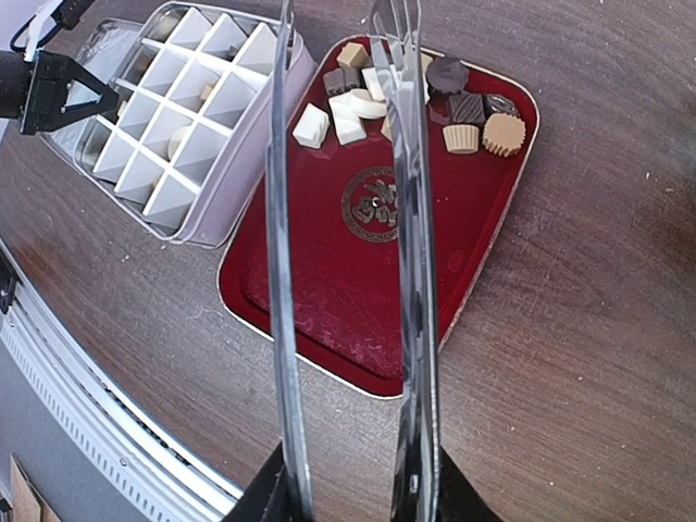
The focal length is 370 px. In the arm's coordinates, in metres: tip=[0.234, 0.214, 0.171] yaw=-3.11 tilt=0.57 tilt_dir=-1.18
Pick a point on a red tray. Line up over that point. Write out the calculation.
Red tray: at (344, 258)
Going straight down, the gripper lands at: (410, 362)
Gap right in the picture: about -0.045 m
Gap up in the picture: about 0.074 m
Picture right, in the arm's axes = (cos(yaw), sin(yaw)) = (cos(-3.11), sin(-3.11)) = (-1.000, -0.032)
Picture up, in the arm's axes = (-sin(yaw), cos(yaw)) = (0.032, -1.000)
Move = gap right * picture right + gap up * picture up = -0.045 * (-1.000, -0.032) + 0.074 * (0.032, -1.000) = (0.047, -0.073) m
Target = tip + move = (0.234, 0.214) + (0.047, -0.073) = (0.281, 0.141) m
Distance to move = sqrt(0.047^2 + (-0.073)^2) = 0.087 m
Already lined up (within 0.02 m)? 0.087 >= 0.02, so no
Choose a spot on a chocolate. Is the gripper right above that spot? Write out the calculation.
Chocolate: at (448, 75)
Going straight down, the gripper lands at: (410, 362)
Gap right in the picture: about 0.039 m
Gap up in the picture: about 0.195 m
Picture right, in the arm's axes = (cos(yaw), sin(yaw)) = (cos(-3.11), sin(-3.11)) = (-1.000, -0.032)
Picture up, in the arm's axes = (-sin(yaw), cos(yaw)) = (0.032, -1.000)
Move = gap right * picture right + gap up * picture up = 0.039 * (-1.000, -0.032) + 0.195 * (0.032, -1.000) = (-0.033, -0.196) m
Target = tip + move = (0.234, 0.214) + (-0.033, -0.196) = (0.201, 0.018) m
Distance to move = sqrt((-0.033)^2 + (-0.196)^2) = 0.199 m
Lined up (within 0.02 m)? 0.199 >= 0.02, so no
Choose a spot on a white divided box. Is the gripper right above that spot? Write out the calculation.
White divided box: at (197, 53)
Going straight down, the gripper lands at: (410, 362)
Gap right in the picture: about -0.150 m
Gap up in the picture: about 0.241 m
Picture right, in the arm's axes = (cos(yaw), sin(yaw)) = (cos(-3.11), sin(-3.11)) = (-1.000, -0.032)
Picture up, in the arm's axes = (-sin(yaw), cos(yaw)) = (0.032, -1.000)
Move = gap right * picture right + gap up * picture up = -0.150 * (-1.000, -0.032) + 0.241 * (0.032, -1.000) = (0.158, -0.236) m
Target = tip + move = (0.234, 0.214) + (0.158, -0.236) = (0.392, -0.022) m
Distance to move = sqrt(0.158^2 + (-0.236)^2) = 0.284 m
Lined up (within 0.02 m)? 0.284 >= 0.02, so no
